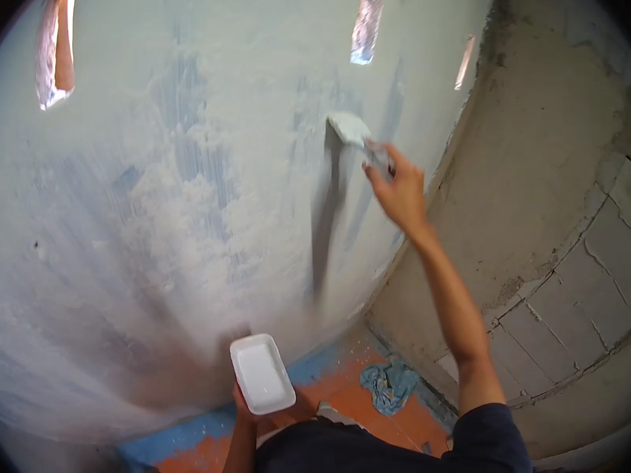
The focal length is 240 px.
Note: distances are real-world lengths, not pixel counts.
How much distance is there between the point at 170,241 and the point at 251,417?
0.430 metres

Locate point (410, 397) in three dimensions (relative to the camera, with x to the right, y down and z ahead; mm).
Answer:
(678, 1131, 1341)

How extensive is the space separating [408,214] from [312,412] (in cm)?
150.3

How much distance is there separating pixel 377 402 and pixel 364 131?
162.2 centimetres

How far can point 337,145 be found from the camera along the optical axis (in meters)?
0.420

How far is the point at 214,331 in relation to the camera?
1.920 feet

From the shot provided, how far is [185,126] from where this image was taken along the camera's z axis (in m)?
0.238

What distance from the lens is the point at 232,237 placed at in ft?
1.361

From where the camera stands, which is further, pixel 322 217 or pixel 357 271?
pixel 357 271

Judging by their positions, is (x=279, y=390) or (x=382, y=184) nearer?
(x=382, y=184)

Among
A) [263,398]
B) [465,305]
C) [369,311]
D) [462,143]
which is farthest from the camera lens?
[369,311]

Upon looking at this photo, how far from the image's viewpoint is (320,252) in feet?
2.138

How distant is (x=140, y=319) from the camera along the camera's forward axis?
14.76 inches

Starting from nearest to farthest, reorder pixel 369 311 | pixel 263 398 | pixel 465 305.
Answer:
pixel 465 305
pixel 263 398
pixel 369 311

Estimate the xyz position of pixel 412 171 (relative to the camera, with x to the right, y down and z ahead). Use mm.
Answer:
(139, -95, 323)

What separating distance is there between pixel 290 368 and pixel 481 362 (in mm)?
1402

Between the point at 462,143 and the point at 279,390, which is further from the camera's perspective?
the point at 462,143

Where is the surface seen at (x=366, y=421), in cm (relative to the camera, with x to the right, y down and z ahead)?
(32.4, 117.3, 118.6)

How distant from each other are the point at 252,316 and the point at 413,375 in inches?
55.35

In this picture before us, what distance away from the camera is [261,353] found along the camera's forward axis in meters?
0.560

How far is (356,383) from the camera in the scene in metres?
1.428

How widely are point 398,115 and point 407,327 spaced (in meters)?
1.427

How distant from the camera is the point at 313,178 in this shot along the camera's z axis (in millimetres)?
443
